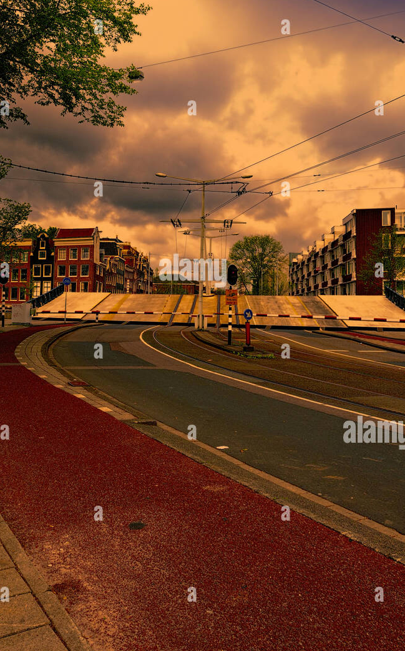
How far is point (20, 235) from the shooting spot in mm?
24639

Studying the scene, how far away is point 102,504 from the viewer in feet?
14.3

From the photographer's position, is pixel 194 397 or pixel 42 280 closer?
pixel 194 397

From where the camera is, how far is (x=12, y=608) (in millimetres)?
2729

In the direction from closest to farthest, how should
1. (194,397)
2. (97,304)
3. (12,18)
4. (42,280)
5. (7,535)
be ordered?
(7,535), (194,397), (12,18), (97,304), (42,280)

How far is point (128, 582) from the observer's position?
10.2ft

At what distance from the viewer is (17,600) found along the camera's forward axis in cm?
281

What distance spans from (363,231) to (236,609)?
65.8 m

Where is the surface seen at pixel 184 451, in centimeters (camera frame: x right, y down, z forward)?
(-24, 162, 607)

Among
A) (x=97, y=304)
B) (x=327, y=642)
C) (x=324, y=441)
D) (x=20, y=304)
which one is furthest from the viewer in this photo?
(x=97, y=304)

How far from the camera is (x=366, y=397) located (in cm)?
1028

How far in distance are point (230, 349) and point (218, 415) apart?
33.8 ft

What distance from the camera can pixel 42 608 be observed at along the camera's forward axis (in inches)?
108

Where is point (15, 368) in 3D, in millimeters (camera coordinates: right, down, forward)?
(-5047, 1136, 12389)

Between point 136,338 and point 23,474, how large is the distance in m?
16.7

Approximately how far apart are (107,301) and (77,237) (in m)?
31.7

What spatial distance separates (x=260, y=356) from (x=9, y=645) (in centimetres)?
1479

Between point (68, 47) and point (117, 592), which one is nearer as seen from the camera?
point (117, 592)

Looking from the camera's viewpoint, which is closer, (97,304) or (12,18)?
(12,18)

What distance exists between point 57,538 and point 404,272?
54088 mm

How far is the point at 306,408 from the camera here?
8.93 meters

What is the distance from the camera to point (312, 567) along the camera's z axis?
3341 millimetres

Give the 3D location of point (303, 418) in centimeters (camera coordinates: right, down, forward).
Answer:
(175, 160, 815)
